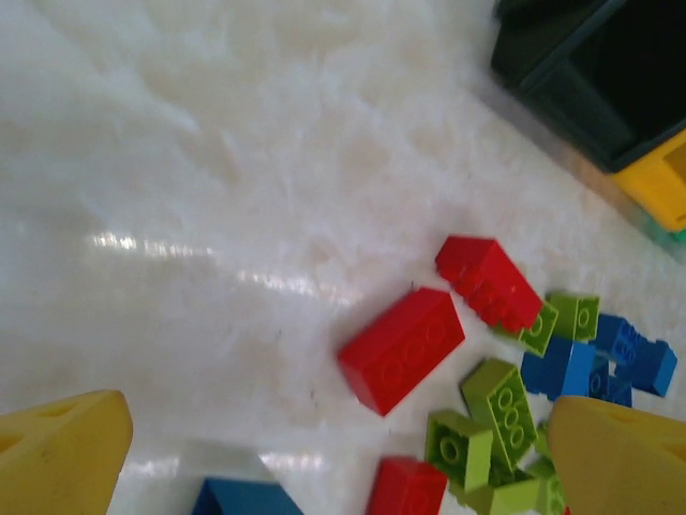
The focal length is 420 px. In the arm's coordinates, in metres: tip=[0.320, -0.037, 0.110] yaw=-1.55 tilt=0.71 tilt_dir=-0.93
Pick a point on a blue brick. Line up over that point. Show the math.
Blue brick: at (222, 496)
Spot straight below the gripper: (205, 331)
Gap right in the picture ~ 0.002 m
Gap up in the picture ~ -0.065 m
Picture right, in the arm's axes = (cos(yaw), sin(yaw)) = (cos(-1.55), sin(-1.55)) = (0.021, -1.000)
Picture up, in the arm's axes = (-sin(yaw), cos(yaw)) = (1.000, 0.021)
Move = gap right * picture right + gap up * picture up = 0.002 * (0.021, -1.000) + (-0.065) * (1.000, 0.021) = (-0.065, -0.003) m
New position = tip + move = (0.320, -0.037) + (-0.065, -0.003) = (0.255, -0.040) m
Distance to move = sqrt((-0.065)**2 + (-0.003)**2) = 0.065 m
Already lined up (within 0.02 m)? 0.065 >= 0.02, so no
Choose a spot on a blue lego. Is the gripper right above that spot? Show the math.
Blue lego: at (555, 374)
Spot straight below the gripper: (205, 331)
Gap right in the picture ~ 0.221 m
Gap up in the picture ~ -0.052 m
Picture right, in the arm's axes = (cos(yaw), sin(yaw)) = (cos(-1.55), sin(-1.55)) = (0.021, -1.000)
Picture up, in the arm's axes = (-sin(yaw), cos(yaw)) = (1.000, 0.021)
Move = gap right * picture right + gap up * picture up = 0.221 * (0.021, -1.000) + (-0.052) * (1.000, 0.021) = (-0.047, -0.222) m
New position = tip + move = (0.320, -0.037) + (-0.047, -0.222) = (0.273, -0.259) m
Distance to move = sqrt((-0.047)**2 + (-0.222)**2) = 0.227 m
Lined up (within 0.02 m)? 0.227 >= 0.02, so no
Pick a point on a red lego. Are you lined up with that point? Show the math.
Red lego: at (387, 359)
Spot straight below the gripper: (205, 331)
Gap right in the picture ~ 0.077 m
Gap up in the picture ~ -0.019 m
Picture right, in the arm's axes = (cos(yaw), sin(yaw)) = (cos(-1.55), sin(-1.55)) = (0.021, -1.000)
Picture up, in the arm's axes = (-sin(yaw), cos(yaw)) = (1.000, 0.021)
Move = gap right * picture right + gap up * picture up = 0.077 * (0.021, -1.000) + (-0.019) * (1.000, 0.021) = (-0.017, -0.077) m
New position = tip + move = (0.320, -0.037) + (-0.017, -0.077) = (0.303, -0.114) m
Distance to move = sqrt((-0.017)**2 + (-0.077)**2) = 0.079 m
Lined up (within 0.02 m)? 0.079 >= 0.02, so no
